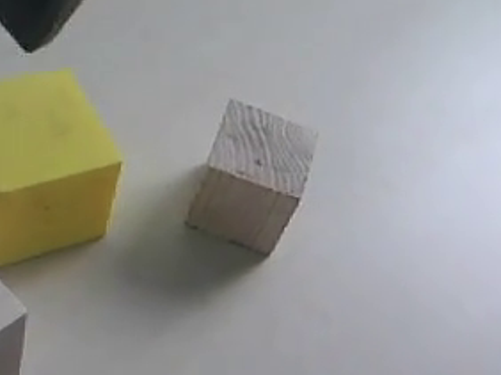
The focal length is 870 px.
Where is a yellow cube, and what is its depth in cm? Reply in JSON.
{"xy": [32, 151], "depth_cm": 38.5}
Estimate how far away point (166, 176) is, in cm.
47.5
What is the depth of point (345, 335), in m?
0.453
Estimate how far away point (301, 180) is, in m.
0.431
